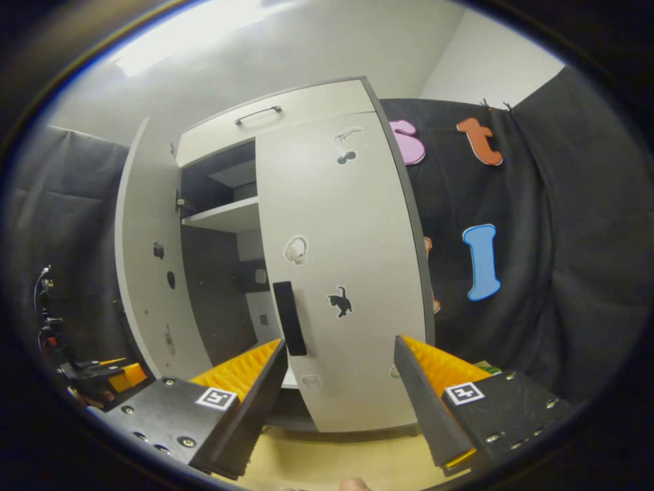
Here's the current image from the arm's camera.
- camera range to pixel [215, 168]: 53.7 centimeters
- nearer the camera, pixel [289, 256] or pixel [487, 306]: pixel [289, 256]
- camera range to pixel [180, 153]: 45.8 centimeters
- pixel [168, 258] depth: 40.4 centimeters
